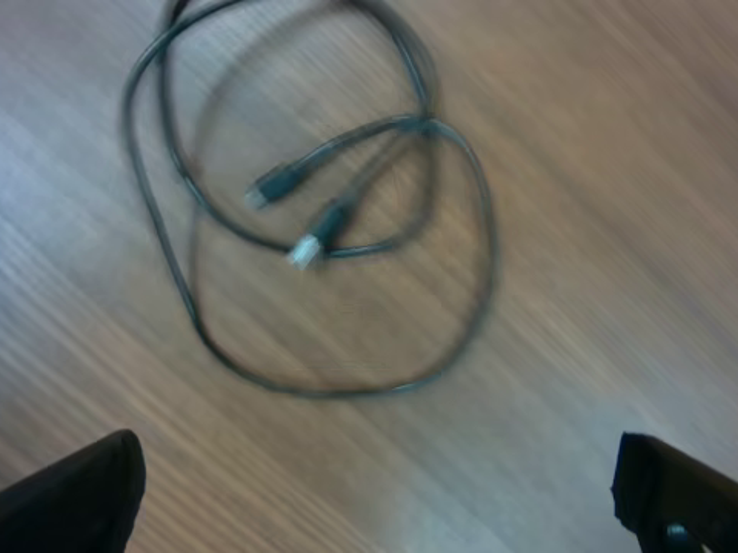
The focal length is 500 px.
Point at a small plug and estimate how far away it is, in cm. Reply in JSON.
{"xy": [277, 183], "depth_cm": 20.6}
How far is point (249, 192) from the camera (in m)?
0.209
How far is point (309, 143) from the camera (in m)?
0.203
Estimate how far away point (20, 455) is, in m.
0.247
